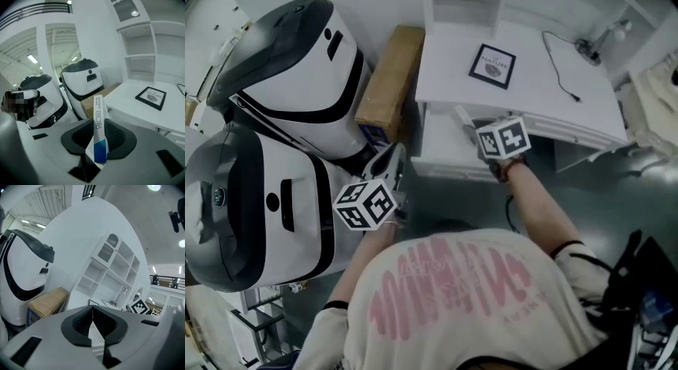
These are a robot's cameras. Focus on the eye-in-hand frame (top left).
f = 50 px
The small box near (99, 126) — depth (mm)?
about 99 mm
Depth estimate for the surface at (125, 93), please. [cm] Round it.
about 33 cm
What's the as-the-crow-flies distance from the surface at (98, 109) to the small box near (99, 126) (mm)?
about 36 mm
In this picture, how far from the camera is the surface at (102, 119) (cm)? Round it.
about 10 cm
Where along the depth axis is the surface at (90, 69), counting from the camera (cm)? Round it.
about 66 cm
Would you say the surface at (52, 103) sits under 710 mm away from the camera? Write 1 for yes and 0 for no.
1
